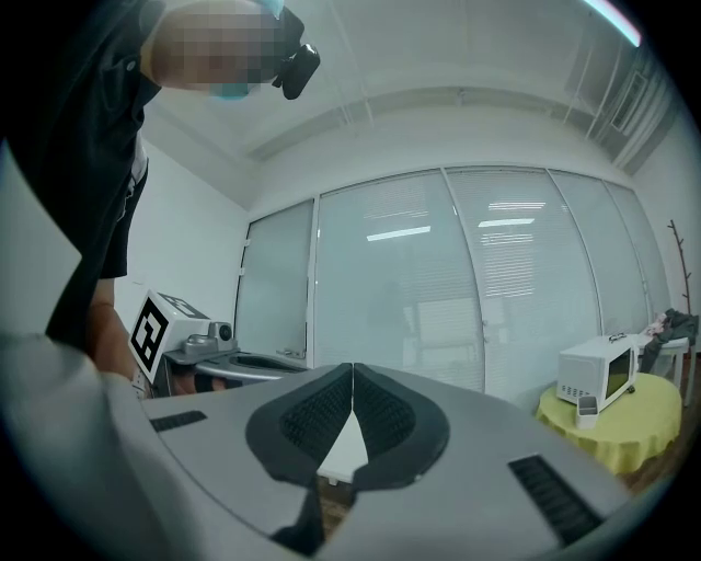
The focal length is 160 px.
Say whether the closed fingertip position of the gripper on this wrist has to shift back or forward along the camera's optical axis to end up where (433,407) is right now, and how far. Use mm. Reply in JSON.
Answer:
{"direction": "back", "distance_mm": 55}

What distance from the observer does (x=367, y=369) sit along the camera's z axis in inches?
3.87

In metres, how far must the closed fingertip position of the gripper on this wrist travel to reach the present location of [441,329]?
0.964

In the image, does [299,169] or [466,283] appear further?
[299,169]

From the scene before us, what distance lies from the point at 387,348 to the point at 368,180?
131.3cm

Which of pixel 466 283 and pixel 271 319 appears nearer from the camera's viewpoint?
pixel 466 283

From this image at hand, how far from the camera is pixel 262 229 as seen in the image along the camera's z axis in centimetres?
160.7

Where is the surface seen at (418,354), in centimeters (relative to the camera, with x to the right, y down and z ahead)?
(39.0, 43.9, 88.3)

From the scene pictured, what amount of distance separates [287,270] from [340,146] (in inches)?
58.34

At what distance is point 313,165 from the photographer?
1593 millimetres

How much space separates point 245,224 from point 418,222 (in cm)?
184.9

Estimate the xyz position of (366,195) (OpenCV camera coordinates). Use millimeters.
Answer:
(116, -689, 1273)

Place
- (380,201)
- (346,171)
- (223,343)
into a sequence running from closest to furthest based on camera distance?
(223,343) → (380,201) → (346,171)

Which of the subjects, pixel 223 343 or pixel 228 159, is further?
pixel 228 159

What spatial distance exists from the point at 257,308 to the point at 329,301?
717 mm

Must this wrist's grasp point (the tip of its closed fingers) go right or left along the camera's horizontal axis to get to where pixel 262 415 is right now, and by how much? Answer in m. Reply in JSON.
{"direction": "left", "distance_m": 0.026}

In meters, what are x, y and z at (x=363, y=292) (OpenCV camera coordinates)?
(0.071, 0.083, 1.083)

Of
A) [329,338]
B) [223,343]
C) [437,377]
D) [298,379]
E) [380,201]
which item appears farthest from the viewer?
[380,201]

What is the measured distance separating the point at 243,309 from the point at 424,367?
1.589 metres

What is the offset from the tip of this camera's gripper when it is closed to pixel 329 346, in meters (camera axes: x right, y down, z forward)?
(-0.149, 0.400, 0.956)

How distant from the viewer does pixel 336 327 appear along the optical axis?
1.081m

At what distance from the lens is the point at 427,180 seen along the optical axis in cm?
113.6

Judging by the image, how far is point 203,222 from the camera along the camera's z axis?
1232 mm

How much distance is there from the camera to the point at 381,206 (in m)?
1.200

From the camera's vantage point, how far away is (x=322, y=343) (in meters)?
1.083

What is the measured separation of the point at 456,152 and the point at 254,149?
8.031 feet

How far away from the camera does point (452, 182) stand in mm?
1064
